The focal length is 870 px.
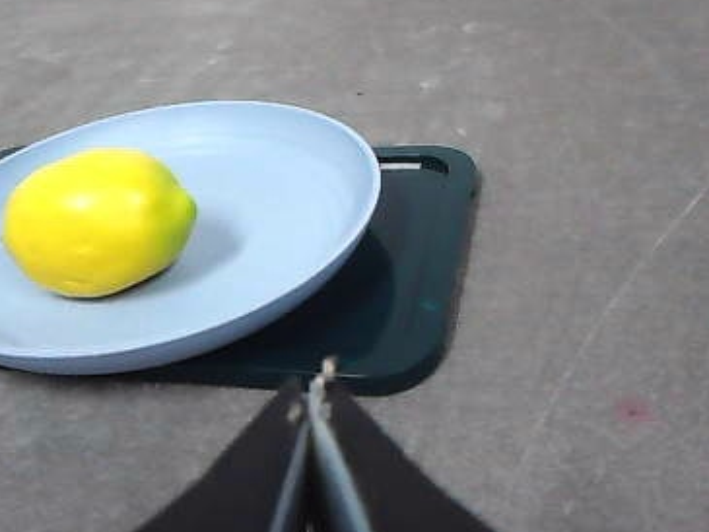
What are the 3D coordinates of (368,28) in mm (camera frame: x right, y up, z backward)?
(9, 161, -588)

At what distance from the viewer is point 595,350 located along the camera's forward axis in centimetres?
31.2

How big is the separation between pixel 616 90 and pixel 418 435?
0.261 m

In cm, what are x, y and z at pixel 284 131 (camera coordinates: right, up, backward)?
(-3.4, 6.6, -42.3)

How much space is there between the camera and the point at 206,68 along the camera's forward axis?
1.855ft

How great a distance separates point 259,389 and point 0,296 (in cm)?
12.6

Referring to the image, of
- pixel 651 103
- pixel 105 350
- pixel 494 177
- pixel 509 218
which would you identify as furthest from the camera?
pixel 651 103

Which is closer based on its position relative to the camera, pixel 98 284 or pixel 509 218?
pixel 98 284

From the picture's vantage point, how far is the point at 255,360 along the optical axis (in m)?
0.321

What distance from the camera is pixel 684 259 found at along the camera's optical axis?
1.141ft

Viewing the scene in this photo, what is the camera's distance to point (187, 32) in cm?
62.5

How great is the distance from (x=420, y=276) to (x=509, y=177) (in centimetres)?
9.1

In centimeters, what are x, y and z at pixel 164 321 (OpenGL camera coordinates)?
(-7.5, -2.2, -34.1)

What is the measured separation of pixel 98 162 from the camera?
0.341 meters

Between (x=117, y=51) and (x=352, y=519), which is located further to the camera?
(x=117, y=51)

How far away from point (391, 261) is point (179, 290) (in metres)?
0.088

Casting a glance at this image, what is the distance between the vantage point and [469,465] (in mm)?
278

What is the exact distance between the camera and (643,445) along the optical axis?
10.90 inches

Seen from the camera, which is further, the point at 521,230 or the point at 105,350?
the point at 521,230

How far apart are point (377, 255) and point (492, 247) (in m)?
0.048

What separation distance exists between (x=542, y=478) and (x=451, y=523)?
0.628ft

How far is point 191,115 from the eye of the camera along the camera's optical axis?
44.3cm

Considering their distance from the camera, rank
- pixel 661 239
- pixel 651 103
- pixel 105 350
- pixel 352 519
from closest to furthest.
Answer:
pixel 352 519 < pixel 105 350 < pixel 661 239 < pixel 651 103
